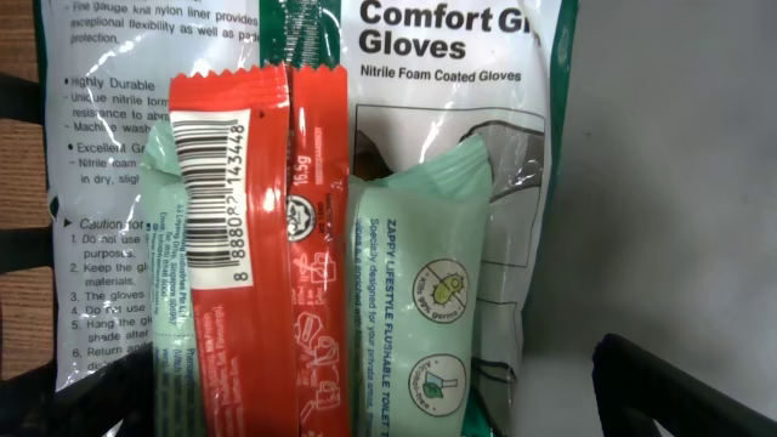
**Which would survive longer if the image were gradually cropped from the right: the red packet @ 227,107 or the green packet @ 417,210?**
the red packet

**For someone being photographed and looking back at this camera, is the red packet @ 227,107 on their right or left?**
right

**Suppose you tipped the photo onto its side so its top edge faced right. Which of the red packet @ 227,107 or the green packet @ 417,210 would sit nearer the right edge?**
the red packet

